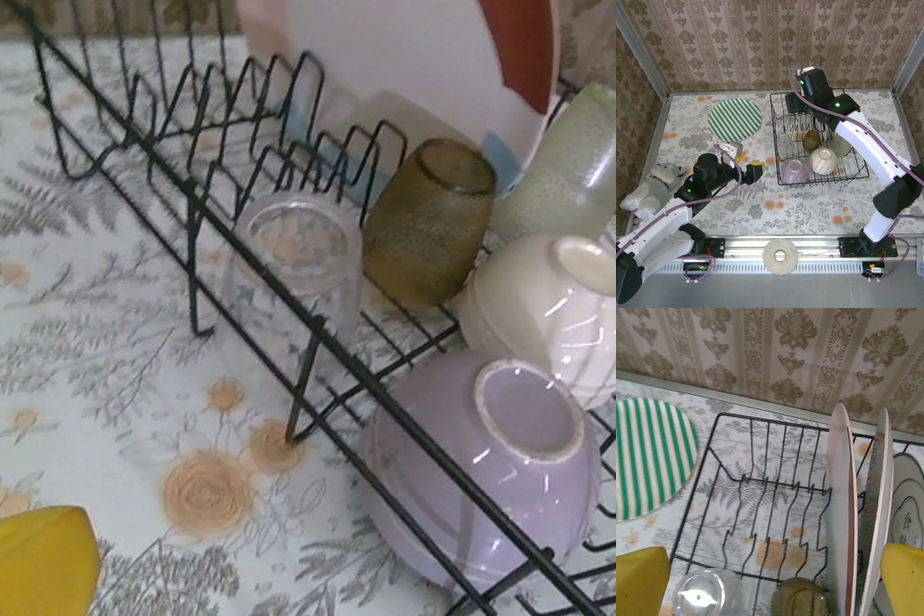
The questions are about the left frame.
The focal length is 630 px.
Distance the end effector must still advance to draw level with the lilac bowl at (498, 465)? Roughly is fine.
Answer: around 12cm
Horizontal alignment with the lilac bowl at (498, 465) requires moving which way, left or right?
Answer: right
